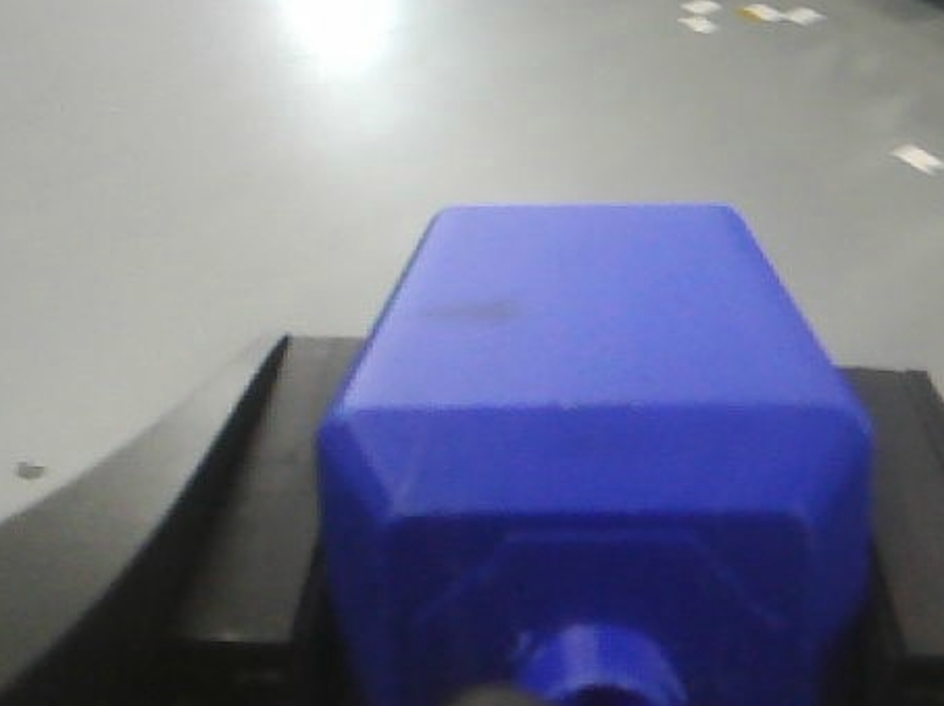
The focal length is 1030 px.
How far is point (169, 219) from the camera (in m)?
1.72
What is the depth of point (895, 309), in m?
1.52
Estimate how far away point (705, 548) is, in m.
0.08
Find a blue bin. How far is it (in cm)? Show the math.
Pixel: (597, 446)
Edges: (321, 477), (867, 477)
Size in the image = 867 - 321 = 546 px
True size ≈ 4.5 cm
Depth = focal length * true size / size in the image = 1030 * 4.5 / 546 = 8.5 cm
